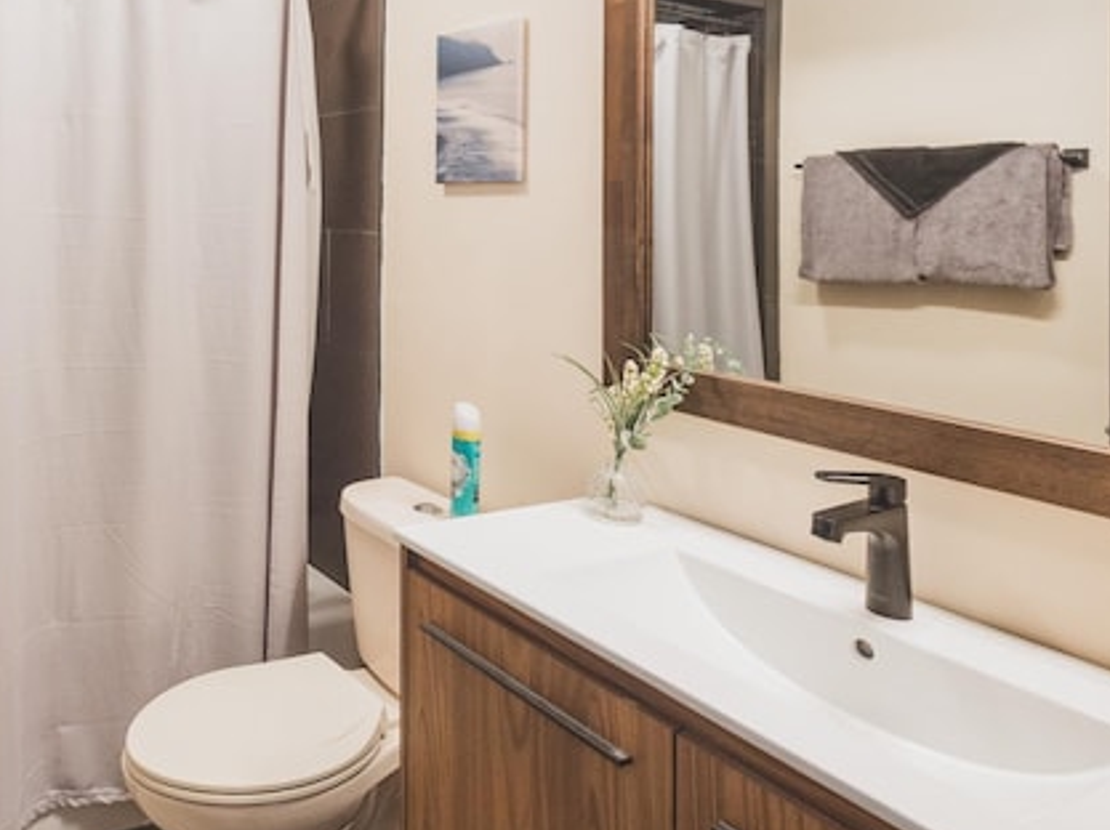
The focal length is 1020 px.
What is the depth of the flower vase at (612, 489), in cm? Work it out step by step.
Endpoints: (616, 455), (616, 522)
True size ≈ 10.5 cm
Size in the image = 522 - 455 = 67 px
Depth = focal length · true size / size in the image = 1020 · 10.5 / 67 = 159.9 cm
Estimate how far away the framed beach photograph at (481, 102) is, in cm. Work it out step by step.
Endpoints: (481, 25), (481, 185)
True size ≈ 31.8 cm
Size in the image = 185 - 25 = 160 px
Depth = focal length · true size / size in the image = 1020 · 31.8 / 160 = 202.7 cm
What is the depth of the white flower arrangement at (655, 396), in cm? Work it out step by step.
Endpoints: (606, 431), (737, 362)
True size ≈ 23.0 cm
Size in the image = √((737 - 606)² + (431 - 362)²) = 148 px
Depth = focal length · true size / size in the image = 1020 · 23.0 / 148 = 158.5 cm
